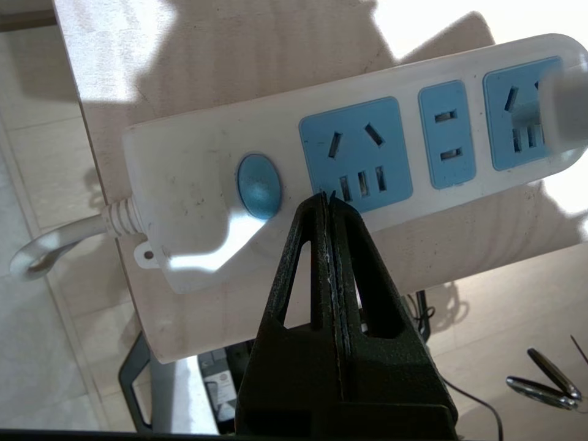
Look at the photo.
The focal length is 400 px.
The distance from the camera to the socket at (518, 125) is 0.138 m.
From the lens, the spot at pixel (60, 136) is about 0.797 m away.
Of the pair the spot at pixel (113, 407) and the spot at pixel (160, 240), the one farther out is the spot at pixel (113, 407).
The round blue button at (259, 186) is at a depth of 0.119 m.
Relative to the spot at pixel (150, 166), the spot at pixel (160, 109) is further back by 0.025 m.
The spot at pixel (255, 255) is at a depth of 0.126 m.
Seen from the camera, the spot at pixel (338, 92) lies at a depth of 0.123 m.
